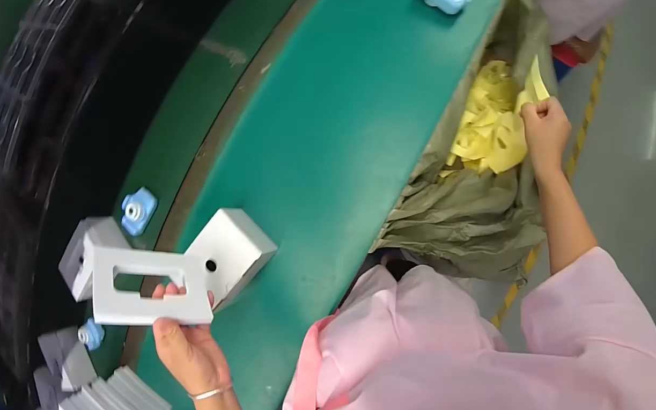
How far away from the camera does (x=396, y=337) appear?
34.0 centimetres

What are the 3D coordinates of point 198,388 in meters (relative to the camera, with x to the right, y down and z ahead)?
(-0.148, 0.200, 0.305)

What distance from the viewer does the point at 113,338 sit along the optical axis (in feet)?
1.901

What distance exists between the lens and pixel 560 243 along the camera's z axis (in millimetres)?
342

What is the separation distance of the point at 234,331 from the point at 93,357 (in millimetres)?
413

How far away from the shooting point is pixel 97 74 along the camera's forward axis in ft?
2.036

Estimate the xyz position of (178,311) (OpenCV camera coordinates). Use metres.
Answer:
(-0.162, 0.111, 0.315)

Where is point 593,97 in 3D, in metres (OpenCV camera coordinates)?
(1.254, -0.542, 1.137)

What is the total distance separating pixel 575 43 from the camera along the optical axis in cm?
72.1

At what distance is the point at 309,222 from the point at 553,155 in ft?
1.240

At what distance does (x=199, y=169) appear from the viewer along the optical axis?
22.22 inches

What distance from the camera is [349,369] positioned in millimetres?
323

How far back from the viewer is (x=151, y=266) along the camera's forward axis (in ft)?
1.125

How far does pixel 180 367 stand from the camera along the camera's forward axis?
11.91 inches

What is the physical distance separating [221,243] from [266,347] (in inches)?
8.63

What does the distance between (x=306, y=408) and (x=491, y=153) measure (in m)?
0.691

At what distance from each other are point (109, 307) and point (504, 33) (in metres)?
1.032

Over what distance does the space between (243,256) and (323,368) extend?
19.2cm
